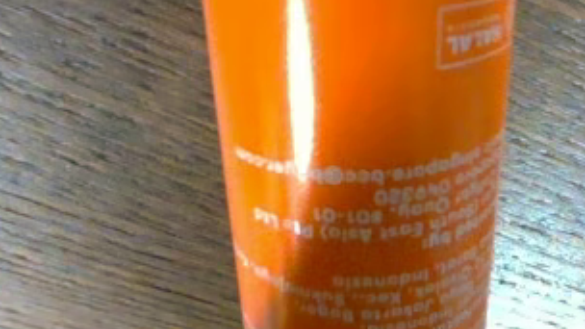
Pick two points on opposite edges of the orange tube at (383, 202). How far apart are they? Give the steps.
True size ≈ 2.7 cm
Opposite edges: (229, 202), (495, 202)
Apparent size = 495 − 229 = 266 px
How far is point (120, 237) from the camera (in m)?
0.090
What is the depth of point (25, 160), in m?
0.084
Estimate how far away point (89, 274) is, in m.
0.093
